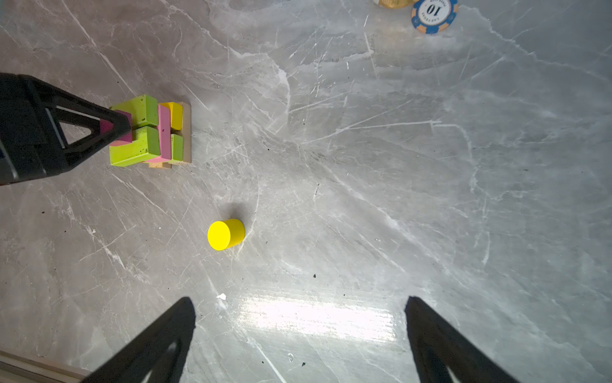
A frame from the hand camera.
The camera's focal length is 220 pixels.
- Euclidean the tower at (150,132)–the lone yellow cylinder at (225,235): 13.6 centimetres
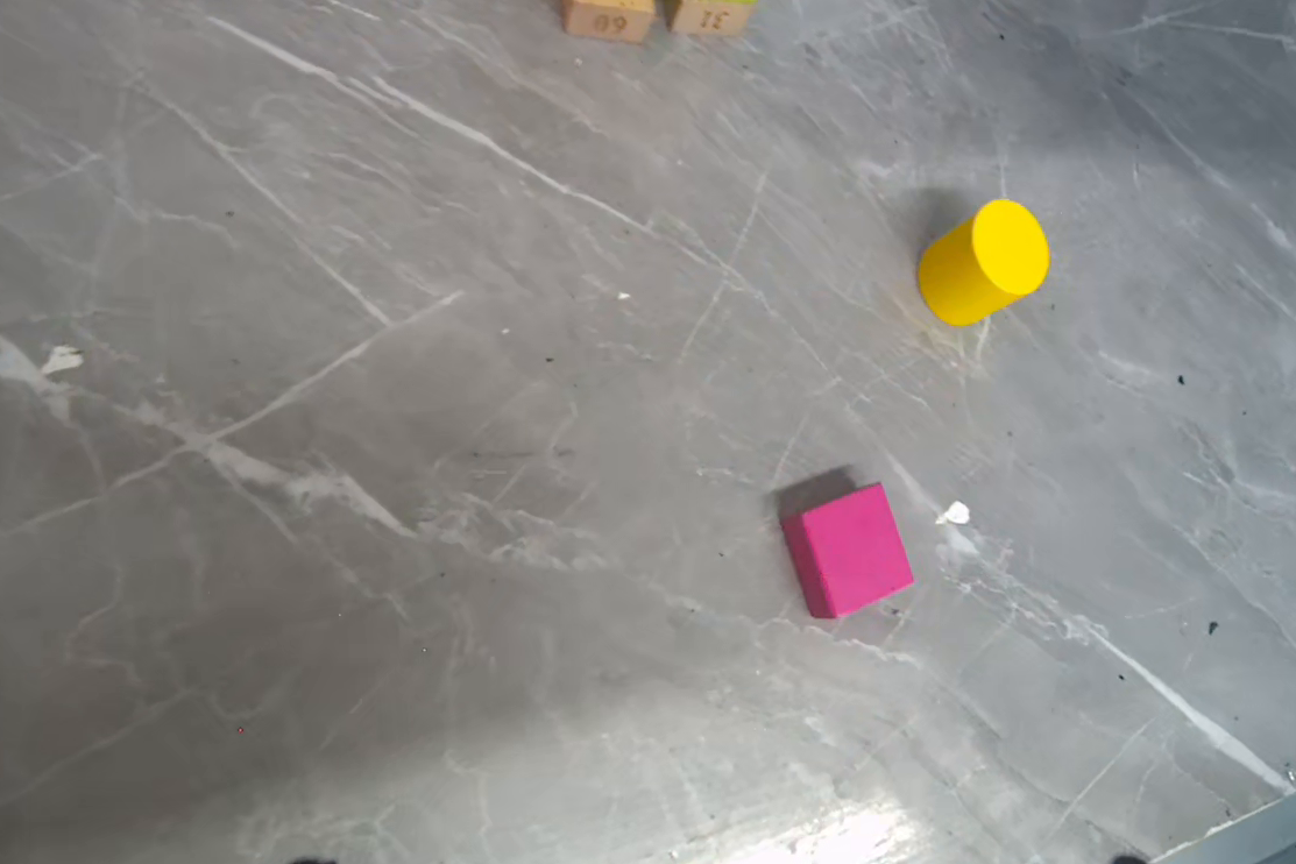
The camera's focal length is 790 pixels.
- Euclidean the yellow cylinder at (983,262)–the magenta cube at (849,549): 9.5 centimetres
